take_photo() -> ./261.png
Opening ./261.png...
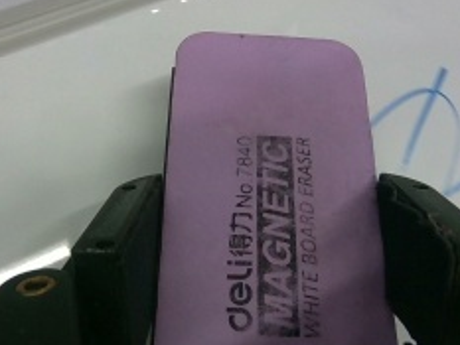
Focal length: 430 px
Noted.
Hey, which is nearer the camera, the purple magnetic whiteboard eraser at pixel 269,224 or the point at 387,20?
the purple magnetic whiteboard eraser at pixel 269,224
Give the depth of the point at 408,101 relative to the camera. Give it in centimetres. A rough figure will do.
approx. 15 cm
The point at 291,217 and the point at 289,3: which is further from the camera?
the point at 289,3
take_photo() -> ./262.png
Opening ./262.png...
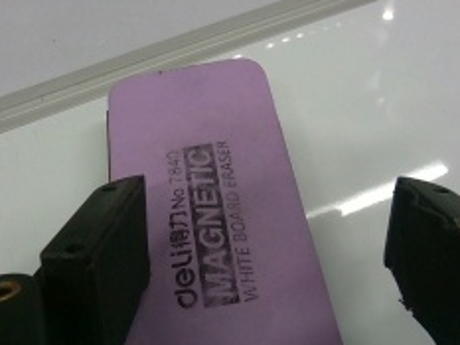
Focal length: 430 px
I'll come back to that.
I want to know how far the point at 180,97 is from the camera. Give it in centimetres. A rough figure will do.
approx. 12 cm
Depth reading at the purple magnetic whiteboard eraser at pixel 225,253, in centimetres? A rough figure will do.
approx. 10 cm
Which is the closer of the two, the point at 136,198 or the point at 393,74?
the point at 136,198
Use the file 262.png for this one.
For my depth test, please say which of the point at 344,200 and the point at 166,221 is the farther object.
the point at 344,200
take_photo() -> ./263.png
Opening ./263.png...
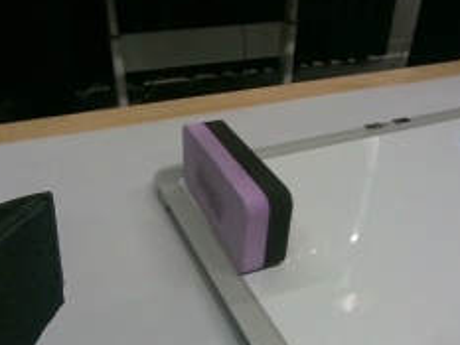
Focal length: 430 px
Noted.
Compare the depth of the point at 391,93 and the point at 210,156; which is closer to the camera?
the point at 210,156
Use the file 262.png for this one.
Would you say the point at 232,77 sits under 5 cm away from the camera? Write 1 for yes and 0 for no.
0
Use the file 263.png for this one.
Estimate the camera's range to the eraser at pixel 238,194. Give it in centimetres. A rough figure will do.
approx. 23 cm
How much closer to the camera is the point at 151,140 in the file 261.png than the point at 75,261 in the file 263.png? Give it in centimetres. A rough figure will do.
13 cm
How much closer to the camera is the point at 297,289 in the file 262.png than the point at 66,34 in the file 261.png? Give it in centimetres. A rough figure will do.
6 cm
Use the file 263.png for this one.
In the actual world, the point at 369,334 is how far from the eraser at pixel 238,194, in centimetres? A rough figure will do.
approx. 10 cm
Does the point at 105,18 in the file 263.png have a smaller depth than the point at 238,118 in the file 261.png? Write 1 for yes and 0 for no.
0
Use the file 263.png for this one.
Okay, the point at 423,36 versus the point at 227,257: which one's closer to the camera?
the point at 227,257
